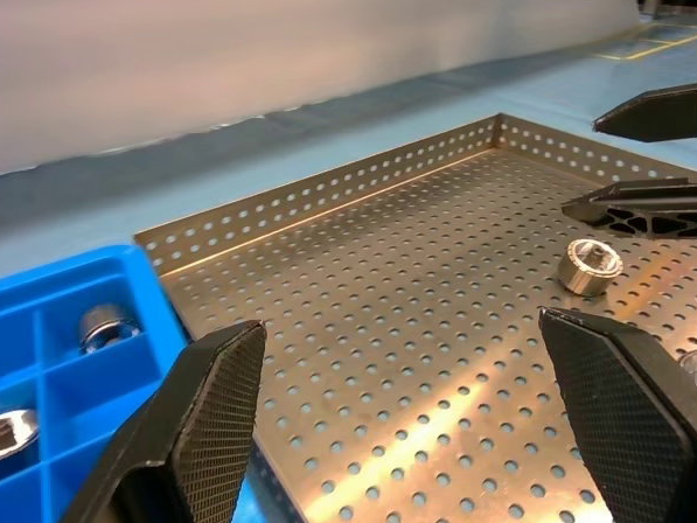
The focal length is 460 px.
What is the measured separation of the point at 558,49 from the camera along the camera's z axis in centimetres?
94.5

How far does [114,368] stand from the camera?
0.25 m

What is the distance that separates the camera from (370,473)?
0.705 ft

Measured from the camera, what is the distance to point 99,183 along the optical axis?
49.5cm

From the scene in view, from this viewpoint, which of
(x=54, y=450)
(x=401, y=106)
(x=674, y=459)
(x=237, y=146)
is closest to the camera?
(x=674, y=459)

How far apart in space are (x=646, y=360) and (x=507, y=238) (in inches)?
12.32

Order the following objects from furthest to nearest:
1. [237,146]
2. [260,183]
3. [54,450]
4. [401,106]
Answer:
1. [401,106]
2. [237,146]
3. [260,183]
4. [54,450]

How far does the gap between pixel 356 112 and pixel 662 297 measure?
18.29 inches

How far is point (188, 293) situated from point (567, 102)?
0.60m

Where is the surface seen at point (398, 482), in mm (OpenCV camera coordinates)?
(23, 103, 210)

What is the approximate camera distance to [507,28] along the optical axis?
0.86 metres

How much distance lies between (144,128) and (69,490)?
48.2 centimetres

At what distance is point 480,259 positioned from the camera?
0.35 meters

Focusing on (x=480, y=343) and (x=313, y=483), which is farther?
(x=480, y=343)

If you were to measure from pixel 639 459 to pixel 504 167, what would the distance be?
454mm

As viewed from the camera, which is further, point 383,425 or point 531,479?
point 383,425

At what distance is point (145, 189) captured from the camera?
0.48 metres

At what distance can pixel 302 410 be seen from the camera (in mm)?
247

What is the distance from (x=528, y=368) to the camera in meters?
0.26

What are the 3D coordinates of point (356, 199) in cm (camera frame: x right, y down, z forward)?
(0.7, -5.9, 44.1)

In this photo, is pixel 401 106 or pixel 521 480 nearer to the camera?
pixel 521 480

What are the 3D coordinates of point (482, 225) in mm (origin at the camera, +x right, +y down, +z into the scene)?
(114, -30, 391)

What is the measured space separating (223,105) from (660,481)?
64.3 cm
